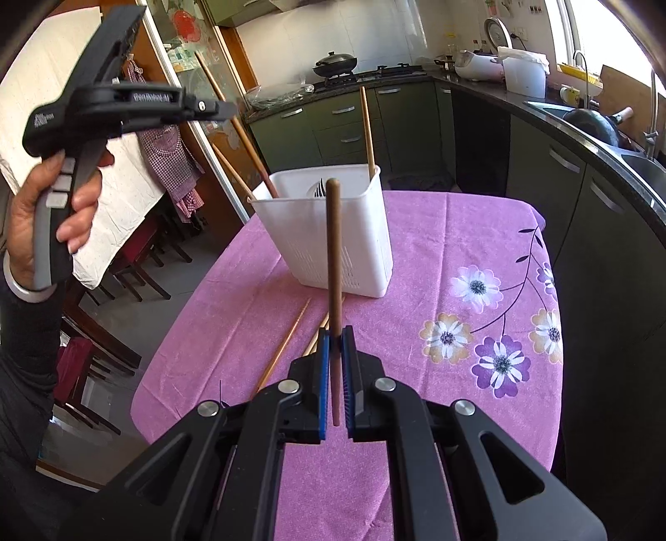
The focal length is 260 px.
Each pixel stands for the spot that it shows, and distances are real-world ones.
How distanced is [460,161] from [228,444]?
5.415 feet

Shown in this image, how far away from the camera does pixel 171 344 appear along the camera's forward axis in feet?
1.23

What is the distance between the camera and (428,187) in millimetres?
1639

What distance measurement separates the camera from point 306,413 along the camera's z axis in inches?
2.84

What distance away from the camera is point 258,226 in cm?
53.0

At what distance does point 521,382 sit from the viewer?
0.645 ft

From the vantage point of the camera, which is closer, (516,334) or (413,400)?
(413,400)

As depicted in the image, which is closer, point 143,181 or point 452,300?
point 452,300

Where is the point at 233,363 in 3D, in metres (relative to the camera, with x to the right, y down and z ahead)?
(-0.133, 0.122, 0.319)

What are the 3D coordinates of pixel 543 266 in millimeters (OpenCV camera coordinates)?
(300, -11, 270)

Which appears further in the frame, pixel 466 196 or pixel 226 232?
pixel 226 232

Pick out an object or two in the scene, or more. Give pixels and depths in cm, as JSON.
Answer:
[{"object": "white utensil holder", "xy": [299, 239], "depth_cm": 28.7}, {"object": "table", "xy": [458, 249], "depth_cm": 33.9}]

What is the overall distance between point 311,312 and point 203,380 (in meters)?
0.19

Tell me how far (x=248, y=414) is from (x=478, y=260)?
344 mm

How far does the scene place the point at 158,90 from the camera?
10.3cm

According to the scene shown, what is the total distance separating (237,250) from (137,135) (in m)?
1.13

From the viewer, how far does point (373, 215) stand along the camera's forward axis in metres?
0.23

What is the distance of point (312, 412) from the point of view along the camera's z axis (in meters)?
0.07
